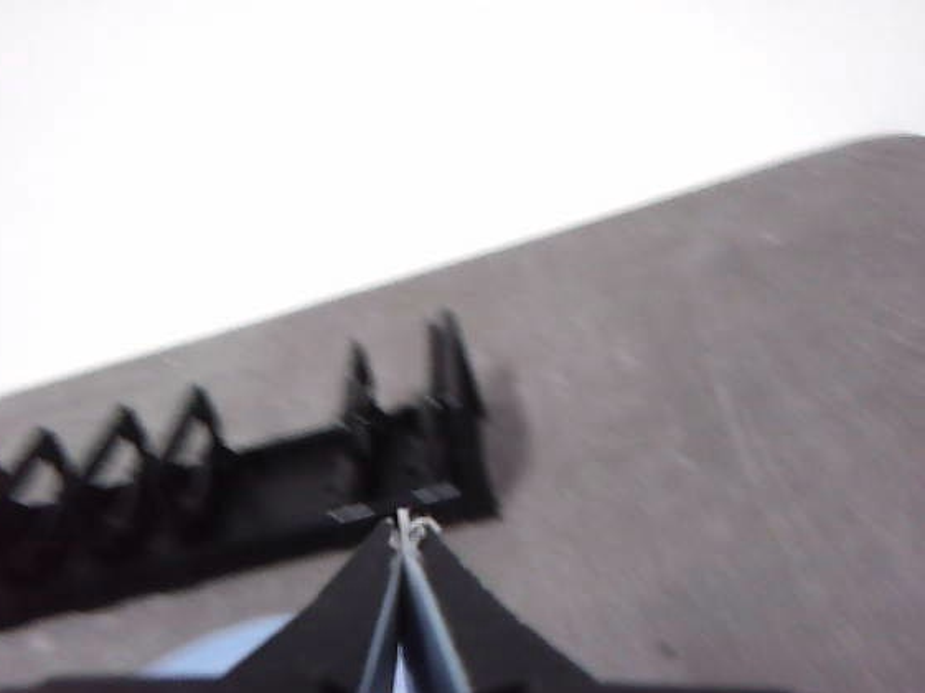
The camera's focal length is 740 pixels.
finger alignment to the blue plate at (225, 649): 0.094 m to the left; 0.188 m down
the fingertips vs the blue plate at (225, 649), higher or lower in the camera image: Higher
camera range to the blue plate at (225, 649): 0.382 m
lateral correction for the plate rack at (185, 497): Left
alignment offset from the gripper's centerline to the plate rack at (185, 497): 0.140 m to the left; 0.157 m down
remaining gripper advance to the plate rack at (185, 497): 0.295 m
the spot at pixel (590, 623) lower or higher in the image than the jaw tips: Lower
